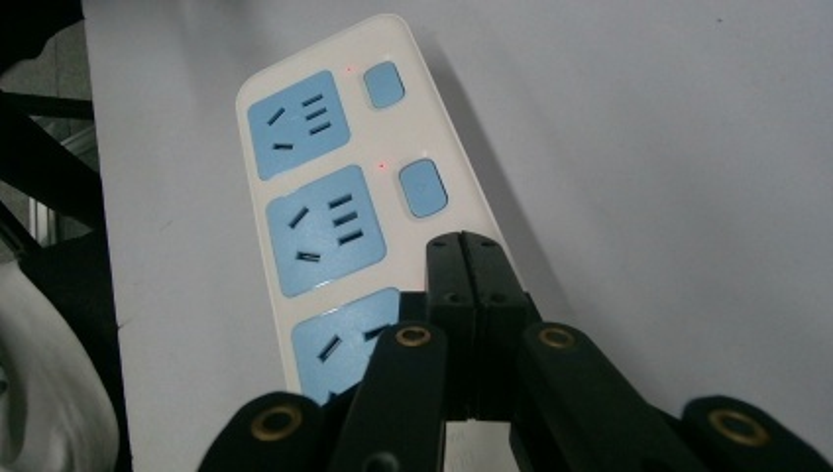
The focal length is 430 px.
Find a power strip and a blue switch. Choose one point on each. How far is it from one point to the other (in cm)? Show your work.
Power strip: at (362, 181), depth ≈ 13.1 cm
Blue switch: at (384, 83), depth ≈ 14.3 cm
Difference in the image plane ≈ 3.5 cm
Depth difference = 14.3 - 13.1 = 1.2 cm
Total distance = √(difference in the image plane² + depth difference²) = √(3.5² + 1.2²) = 3.7 cm
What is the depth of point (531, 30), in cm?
16.9
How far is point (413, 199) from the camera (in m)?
0.125
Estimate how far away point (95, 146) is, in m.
1.209
